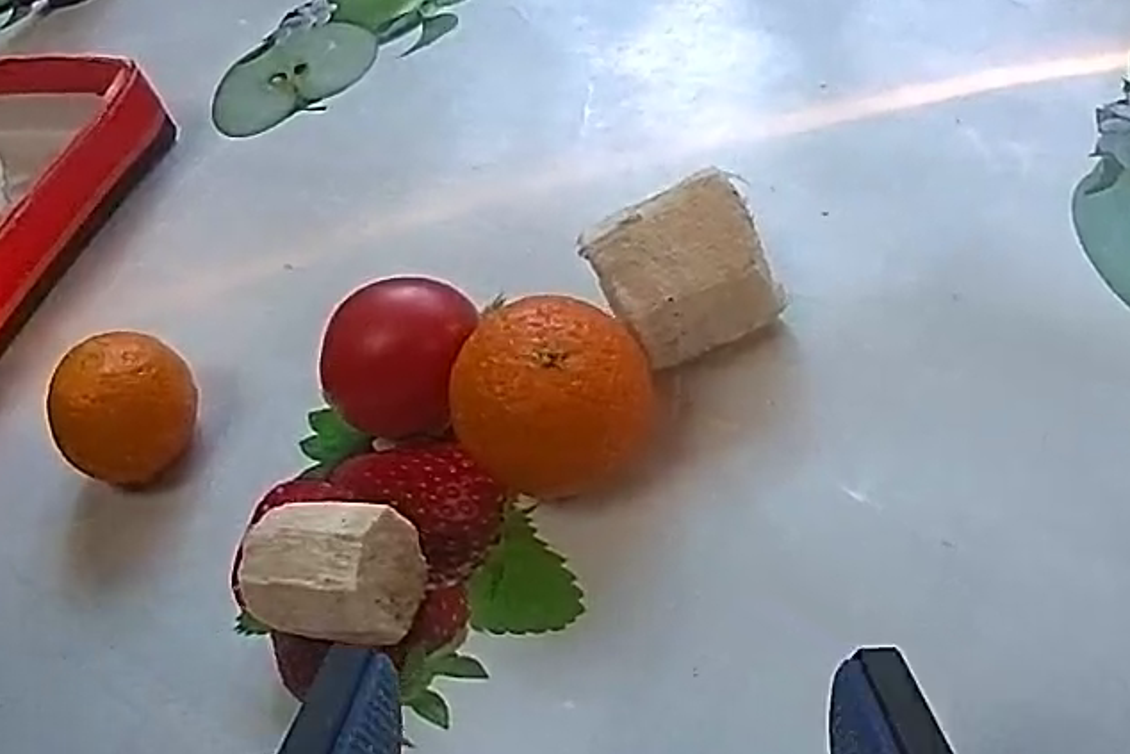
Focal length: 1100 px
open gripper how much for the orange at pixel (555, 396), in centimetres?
3.6 centimetres
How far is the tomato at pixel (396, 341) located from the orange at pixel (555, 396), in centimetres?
4.1 centimetres
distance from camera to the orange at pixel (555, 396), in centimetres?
18.5 centimetres
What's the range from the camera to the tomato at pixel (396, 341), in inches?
8.2 inches
